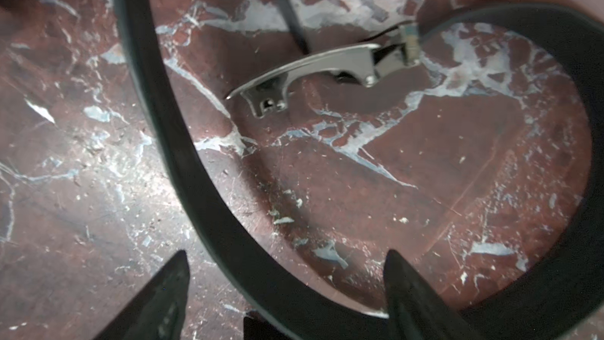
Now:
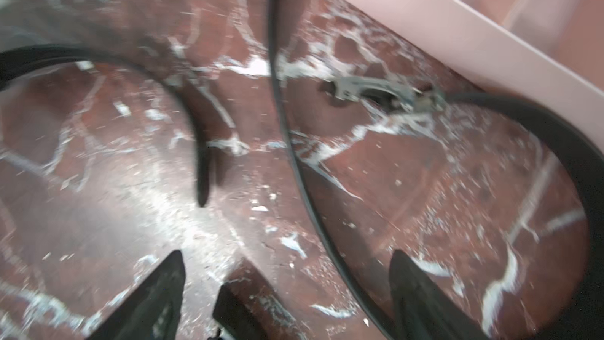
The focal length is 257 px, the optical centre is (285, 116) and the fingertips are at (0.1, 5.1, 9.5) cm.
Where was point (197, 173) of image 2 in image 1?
[181, 195]
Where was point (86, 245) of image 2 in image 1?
[43, 307]
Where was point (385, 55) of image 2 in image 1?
out of view
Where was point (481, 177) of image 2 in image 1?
[562, 137]
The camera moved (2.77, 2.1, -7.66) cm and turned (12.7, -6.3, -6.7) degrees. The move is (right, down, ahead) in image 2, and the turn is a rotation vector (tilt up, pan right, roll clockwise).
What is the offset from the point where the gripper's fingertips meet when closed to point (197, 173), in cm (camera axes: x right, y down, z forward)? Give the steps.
Match in image 1: (181, 195)
Lens distortion: small
With the camera's turn undone = (181, 195) rotated by (-12.7, 6.3, 6.7) degrees = (193, 246)
Shift in y = 246 − 173 = 73 px
Pixels from centre = 246 − 116 = 130 px
Depth = (focal length × move down − pixels from centre × move ahead) ÷ shift = (257 × 2.1 − 130 × (-7.66)) ÷ 73 = (539.7 − (-995.8)) ÷ 73 = 1535.5 ÷ 73 = 21.0 cm
Right of the camera ≈ -7.2 cm
Down from the camera ≈ 4.4 cm
From the fingertips = (right, down, depth) − fingertips = (-7.2, 4.4, 21.0) − (0.1, 5.1, 9.5) = (-7.3, -0.7, 11.5) cm
Between the fingers? no
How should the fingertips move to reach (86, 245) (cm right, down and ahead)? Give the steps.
Match in image 1: (43, 307)
Lens distortion: small
With the camera's turn undone = (43, 307) rotated by (-12.7, 6.3, 6.7) degrees = (27, 351)
Shift in y = 351 − 245 = 106 px
Pixels from centre = 351 − 116 = 235 px
Depth = (focal length × move down − pixels from centre × move ahead) ÷ shift = (257 × 2.1 − 235 × (-7.66)) ÷ 106 = (539.7 − (-1800.1)) ÷ 106 = 2339.8 ÷ 106 = 22.1 cm
Right of the camera ≈ -17.1 cm
Down from the camera ≈ 10.4 cm
From the fingertips = (right, down, depth) − fingertips = (-17.1, 10.4, 22.1) − (0.1, 5.1, 9.5) = (-17.2, 5.3, 12.6) cm
Between the fingers? no
